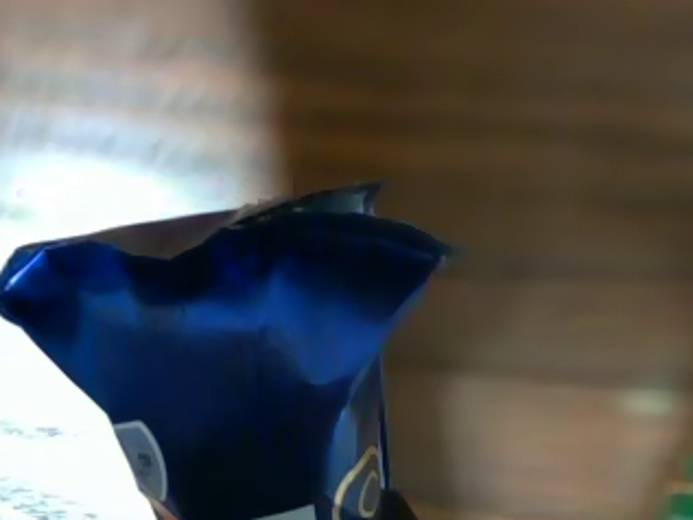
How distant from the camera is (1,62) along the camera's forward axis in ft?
0.272

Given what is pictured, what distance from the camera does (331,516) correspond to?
63 millimetres

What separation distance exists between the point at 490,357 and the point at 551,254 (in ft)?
0.058

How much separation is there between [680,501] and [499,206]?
5.5cm

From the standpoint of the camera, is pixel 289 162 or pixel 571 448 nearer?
pixel 289 162

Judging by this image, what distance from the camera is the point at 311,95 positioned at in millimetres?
86

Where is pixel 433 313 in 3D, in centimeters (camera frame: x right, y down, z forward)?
(1.2, 0.8, 10.0)

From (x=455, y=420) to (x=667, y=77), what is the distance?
55mm

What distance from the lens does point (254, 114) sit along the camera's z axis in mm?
87

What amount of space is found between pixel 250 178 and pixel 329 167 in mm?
10

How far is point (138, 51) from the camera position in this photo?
8.3cm

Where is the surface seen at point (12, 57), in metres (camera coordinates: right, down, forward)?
(-0.040, -0.024, 0.083)

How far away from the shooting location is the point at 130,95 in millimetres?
85

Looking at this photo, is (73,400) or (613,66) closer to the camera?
(613,66)

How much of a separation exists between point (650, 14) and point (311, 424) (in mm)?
59

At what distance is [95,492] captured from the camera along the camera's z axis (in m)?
0.117

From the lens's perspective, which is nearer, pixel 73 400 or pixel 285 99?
pixel 285 99

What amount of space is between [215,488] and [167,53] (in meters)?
0.051

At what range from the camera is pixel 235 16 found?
0.266 feet

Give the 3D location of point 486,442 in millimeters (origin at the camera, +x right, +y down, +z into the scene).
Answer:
(21, 28, 111)

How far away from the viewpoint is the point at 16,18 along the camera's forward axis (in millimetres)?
81
